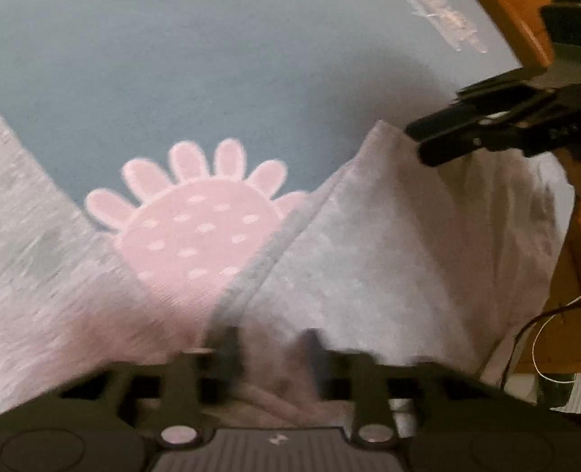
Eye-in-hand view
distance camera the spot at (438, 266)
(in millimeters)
216 millimeters
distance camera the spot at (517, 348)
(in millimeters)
264 millimeters
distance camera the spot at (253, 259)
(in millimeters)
160 millimeters
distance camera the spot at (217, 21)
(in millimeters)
188 millimeters
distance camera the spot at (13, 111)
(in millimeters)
118 millimeters
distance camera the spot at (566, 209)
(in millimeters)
459 millimeters
